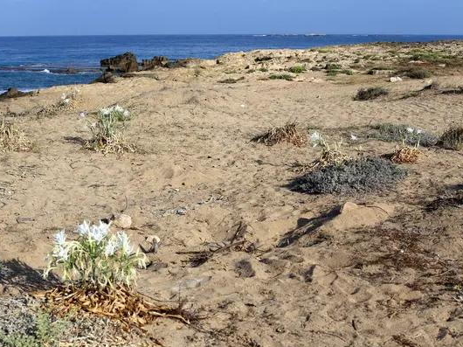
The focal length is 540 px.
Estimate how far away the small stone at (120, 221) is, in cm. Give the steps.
Opposite edges: (110, 220), (132, 220)
True size ≈ 23.7 cm
Size in pixels = 132 - 110 = 22 px
Depth = focal length · true size / size in pixels = 540 · 23.7 / 22 = 581.7 cm
